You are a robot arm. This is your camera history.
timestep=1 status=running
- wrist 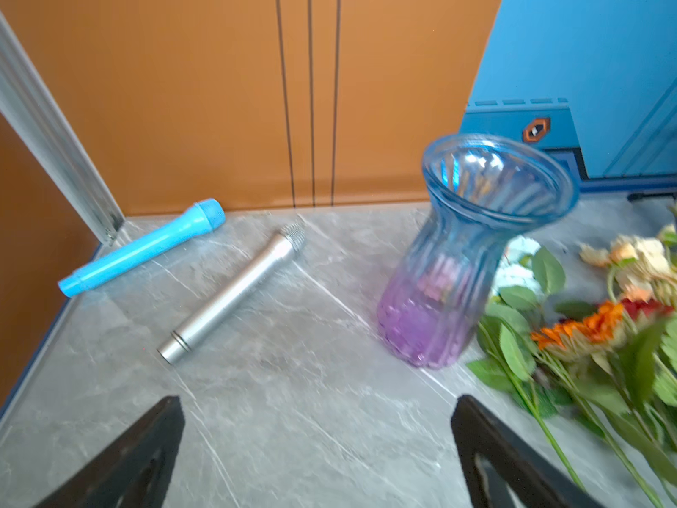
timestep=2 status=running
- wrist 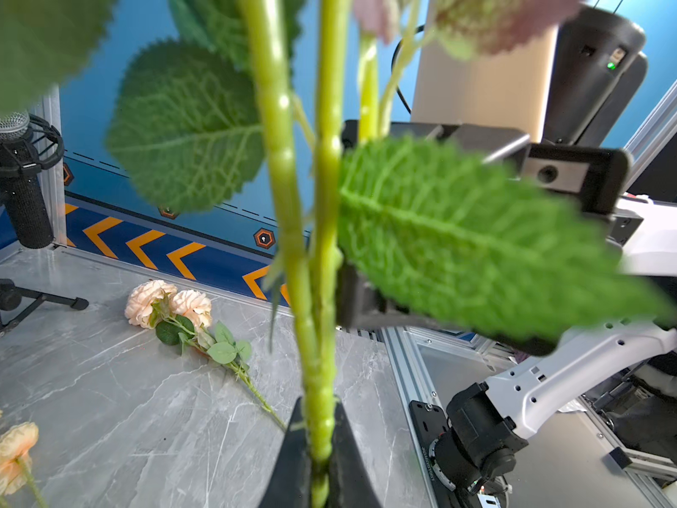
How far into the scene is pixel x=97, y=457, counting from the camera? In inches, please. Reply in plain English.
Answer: Depth: 12 inches.
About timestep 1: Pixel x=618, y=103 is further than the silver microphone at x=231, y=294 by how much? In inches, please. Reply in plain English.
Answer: By about 5 inches.
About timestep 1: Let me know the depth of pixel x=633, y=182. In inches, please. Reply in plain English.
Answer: Estimated at 24 inches.
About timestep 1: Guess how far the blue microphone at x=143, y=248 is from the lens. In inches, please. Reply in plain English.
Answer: Depth: 16 inches.
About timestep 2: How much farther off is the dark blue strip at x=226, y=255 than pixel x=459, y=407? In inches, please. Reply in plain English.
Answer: Roughly 8 inches.
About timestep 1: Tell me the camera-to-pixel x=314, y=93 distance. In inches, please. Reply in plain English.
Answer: It's about 16 inches away.
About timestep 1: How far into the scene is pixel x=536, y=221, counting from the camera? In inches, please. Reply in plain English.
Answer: I'd say 7 inches.
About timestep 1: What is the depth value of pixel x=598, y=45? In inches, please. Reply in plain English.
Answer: Its depth is about 17 inches.
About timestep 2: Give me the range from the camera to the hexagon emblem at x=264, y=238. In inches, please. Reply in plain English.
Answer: About 23 inches from the camera.
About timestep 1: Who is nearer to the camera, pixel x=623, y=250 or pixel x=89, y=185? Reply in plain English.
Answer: The closer one is pixel x=623, y=250.
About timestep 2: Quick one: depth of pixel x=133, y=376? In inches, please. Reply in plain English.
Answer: Estimated at 15 inches.
